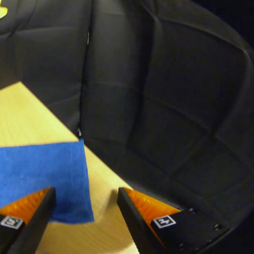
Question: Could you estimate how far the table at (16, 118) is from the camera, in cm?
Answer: 19.2 cm

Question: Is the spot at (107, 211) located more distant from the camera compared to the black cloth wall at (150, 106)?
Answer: no

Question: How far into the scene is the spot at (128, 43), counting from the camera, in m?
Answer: 0.384 m

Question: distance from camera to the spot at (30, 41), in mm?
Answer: 236 mm

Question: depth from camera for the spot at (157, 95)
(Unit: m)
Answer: 0.454 m

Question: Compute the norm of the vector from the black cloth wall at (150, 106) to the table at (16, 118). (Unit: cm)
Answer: 42.7 cm

